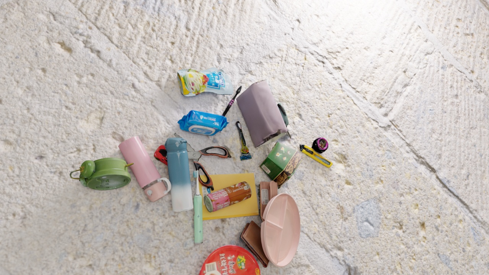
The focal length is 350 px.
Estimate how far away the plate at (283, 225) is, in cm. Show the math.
Edges: (282, 193), (278, 266)
Physical span parallel to the image plane ≈ 23.5 cm
Apparent span = √((282 - 278)² + (266 - 193)²) = 73 px
Distance = focal length × physical span / apparent span = 350 × 23.5 / 73 = 112.7 cm
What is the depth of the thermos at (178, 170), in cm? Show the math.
Edges: (175, 137), (183, 211)
Physical span parallel to the image plane ≈ 22.2 cm
Apparent span = √((183 - 175)² + (211 - 137)²) = 74 px
Distance = focal length × physical span / apparent span = 350 × 22.2 / 74 = 105.0 cm
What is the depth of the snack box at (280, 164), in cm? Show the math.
Edges: (293, 148), (271, 179)
Physical span parallel to the image plane ≈ 13.1 cm
Apparent span = √((293 - 271)² + (179 - 148)²) = 38 px
Distance = focal length × physical span / apparent span = 350 × 13.1 / 38 = 120.7 cm
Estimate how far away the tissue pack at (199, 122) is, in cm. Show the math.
Edges: (180, 119), (225, 127)
Physical span parallel to the image plane ≈ 15.0 cm
Apparent span = √((225 - 180)² + (127 - 119)²) = 46 px
Distance = focal length × physical span / apparent span = 350 × 15.0 / 46 = 114.1 cm
